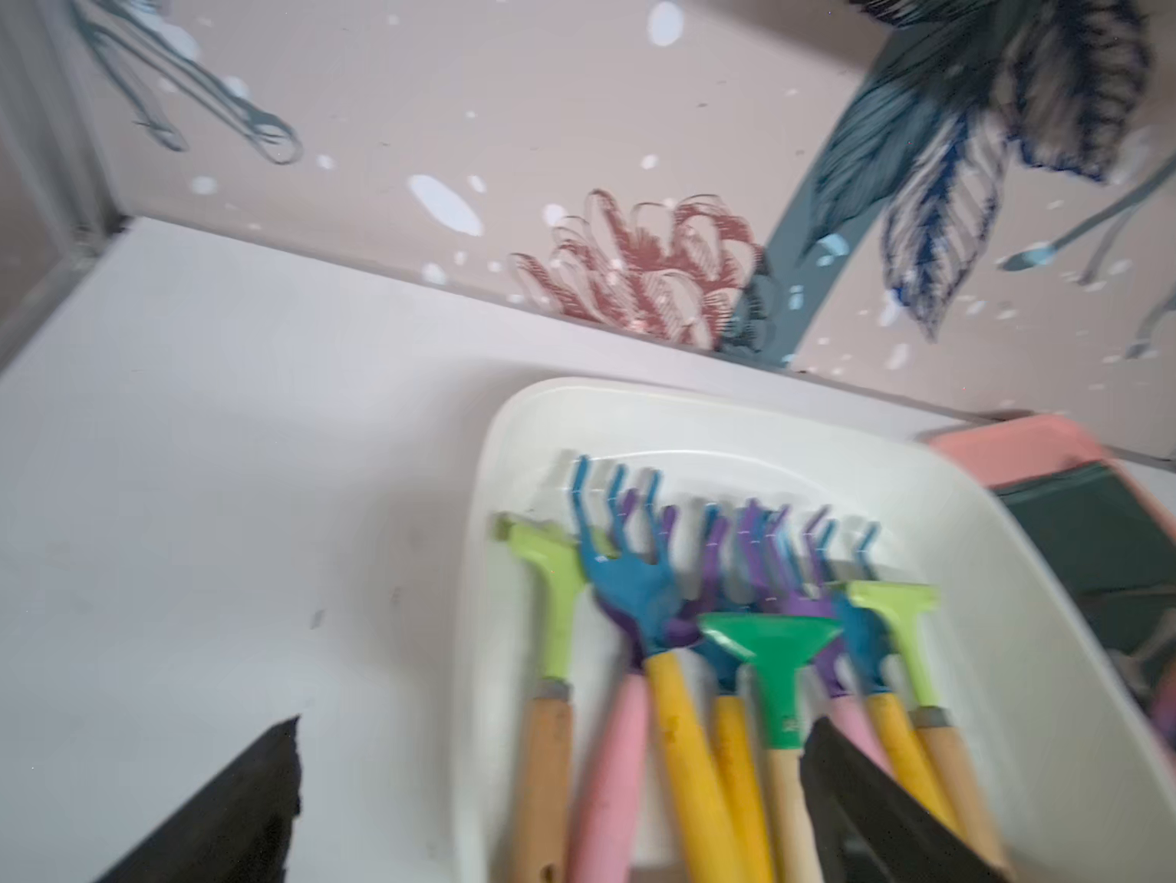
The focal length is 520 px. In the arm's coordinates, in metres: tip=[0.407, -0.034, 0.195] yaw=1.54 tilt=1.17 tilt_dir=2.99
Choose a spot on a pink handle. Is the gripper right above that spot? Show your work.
Pink handle: at (598, 868)
Going straight down, the gripper lands at: (440, 832)
Error right in the picture ≈ 0.066 m
Error up in the picture ≈ -0.012 m
Picture right, in the arm's axes = (cos(yaw), sin(yaw)) = (cos(1.54), sin(1.54)) = (0.031, 1.000)
Picture up, in the arm's axes = (-sin(yaw), cos(yaw)) = (-1.000, 0.031)
Move = error right × picture right + error up × picture up = 0.066 × (0.031, 1.000) + (-0.012) × (-1.000, 0.031) = (0.014, 0.066) m
Target = tip + move = (0.407, -0.034) + (0.014, 0.066) = (0.421, 0.032) m
Distance to move = √(0.014² + 0.066²) = 0.067 m
Lined up (within 0.02 m)? 0.067 ≥ 0.02, so no
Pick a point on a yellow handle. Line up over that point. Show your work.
Yellow handle: at (706, 830)
Going straight down, the gripper lands at: (440, 832)
Error right in the picture ≈ 0.113 m
Error up in the picture ≈ 0.000 m
Picture right, in the arm's axes = (cos(yaw), sin(yaw)) = (cos(1.54), sin(1.54)) = (0.031, 1.000)
Picture up, in the arm's axes = (-sin(yaw), cos(yaw)) = (-1.000, 0.031)
Move = error right × picture right + error up × picture up = 0.113 × (0.031, 1.000) + 0.000 × (-1.000, 0.031) = (0.004, 0.113) m
Target = tip + move = (0.407, -0.034) + (0.004, 0.113) = (0.411, 0.079) m
Distance to move = √(0.004² + 0.113²) = 0.113 m
Already lined up (within 0.02 m)? 0.113 ≥ 0.02, so no
